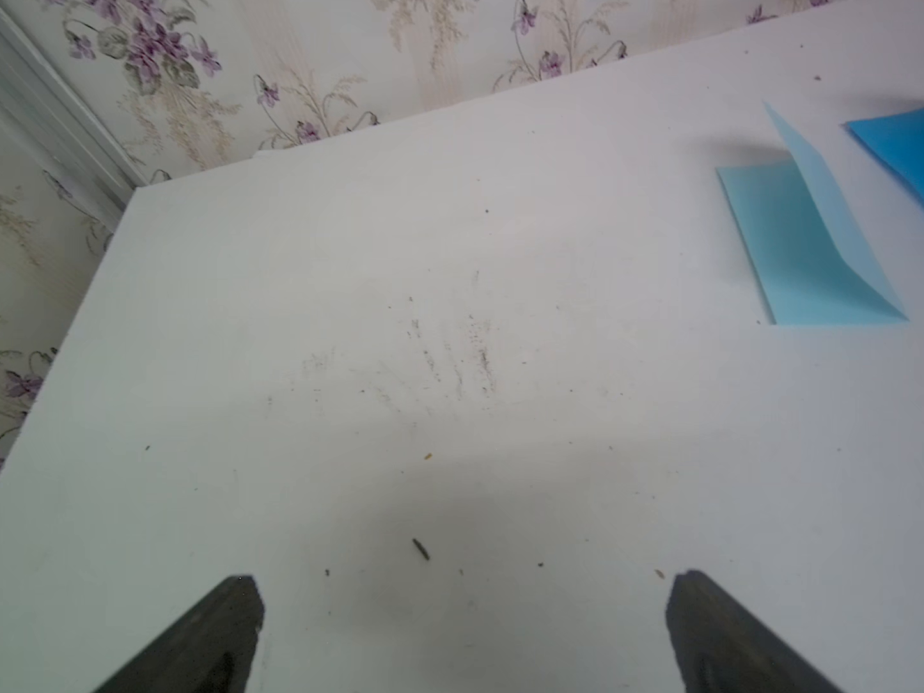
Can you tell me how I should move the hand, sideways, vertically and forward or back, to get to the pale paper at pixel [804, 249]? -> About 17.9 cm to the right, 2.9 cm up and 16.3 cm forward.
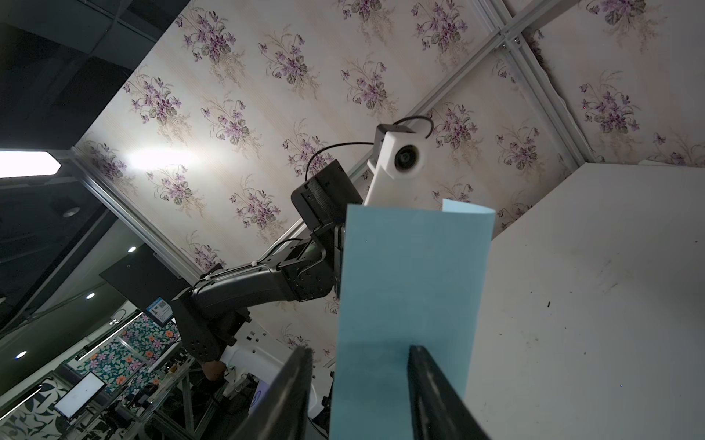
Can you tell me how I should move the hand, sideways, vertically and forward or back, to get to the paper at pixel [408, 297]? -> About 1.8 cm to the right, 2.7 cm up and 0.3 cm forward.
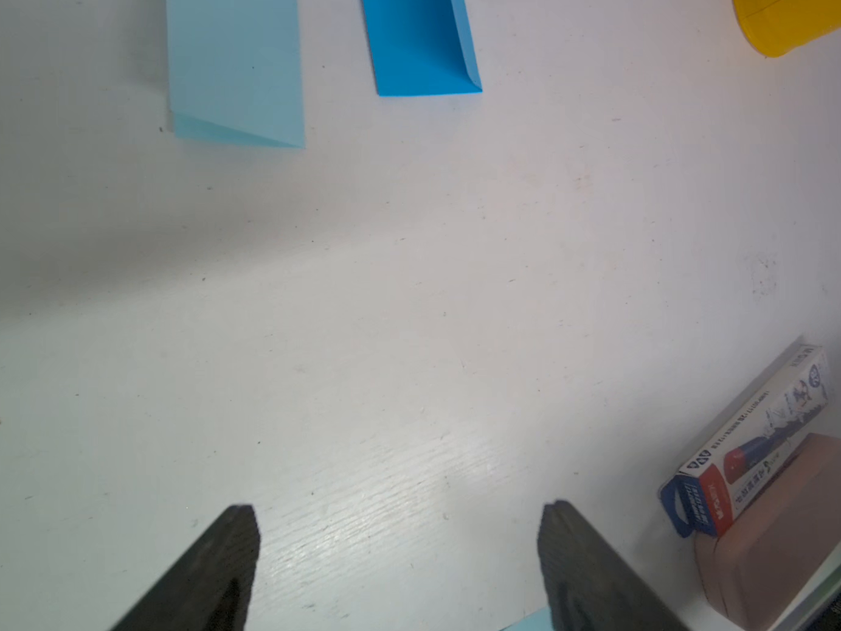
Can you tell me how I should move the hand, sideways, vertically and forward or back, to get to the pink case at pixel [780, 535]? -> About 27.7 cm to the right, 19.7 cm down and 12.8 cm forward.
